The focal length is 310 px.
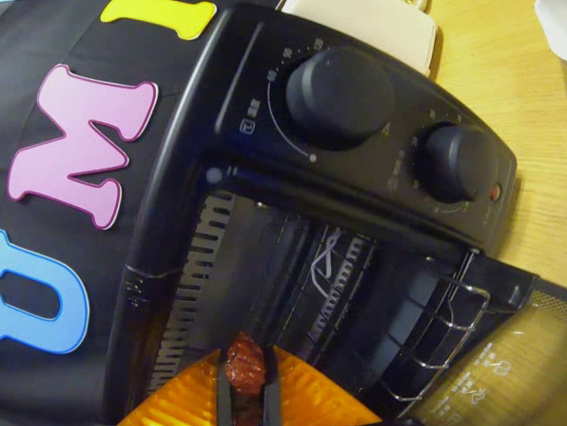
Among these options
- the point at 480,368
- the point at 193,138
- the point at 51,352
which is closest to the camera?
the point at 193,138

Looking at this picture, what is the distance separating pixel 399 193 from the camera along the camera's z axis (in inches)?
4.14

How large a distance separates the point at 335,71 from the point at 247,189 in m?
0.048

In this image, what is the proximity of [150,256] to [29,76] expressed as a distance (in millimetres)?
824

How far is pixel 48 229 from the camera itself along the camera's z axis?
0.549 meters

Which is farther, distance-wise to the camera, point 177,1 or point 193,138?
point 177,1

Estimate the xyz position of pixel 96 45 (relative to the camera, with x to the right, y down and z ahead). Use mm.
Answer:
(-433, -479, 550)

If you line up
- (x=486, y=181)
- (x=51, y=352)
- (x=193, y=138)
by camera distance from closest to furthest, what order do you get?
(x=193, y=138)
(x=486, y=181)
(x=51, y=352)

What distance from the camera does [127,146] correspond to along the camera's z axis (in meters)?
0.592

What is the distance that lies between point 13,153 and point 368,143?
0.785 metres

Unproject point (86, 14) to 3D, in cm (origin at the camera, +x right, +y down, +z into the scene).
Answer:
(-48.8, -61.4, 52.7)

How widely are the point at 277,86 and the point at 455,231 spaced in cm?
9.8

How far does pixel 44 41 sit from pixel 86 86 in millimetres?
251

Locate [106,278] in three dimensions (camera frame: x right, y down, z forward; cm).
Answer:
(-38.4, 16.4, 58.8)

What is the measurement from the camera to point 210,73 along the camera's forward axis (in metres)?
0.079

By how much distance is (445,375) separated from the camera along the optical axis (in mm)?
151

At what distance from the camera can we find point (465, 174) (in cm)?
10.1

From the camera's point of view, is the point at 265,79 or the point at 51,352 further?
the point at 51,352

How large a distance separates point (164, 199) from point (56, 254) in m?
0.673

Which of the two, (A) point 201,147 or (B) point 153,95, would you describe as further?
(B) point 153,95

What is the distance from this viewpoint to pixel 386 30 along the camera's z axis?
0.210m

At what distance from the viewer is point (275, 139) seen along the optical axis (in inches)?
3.46

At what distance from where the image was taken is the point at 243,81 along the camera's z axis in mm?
82
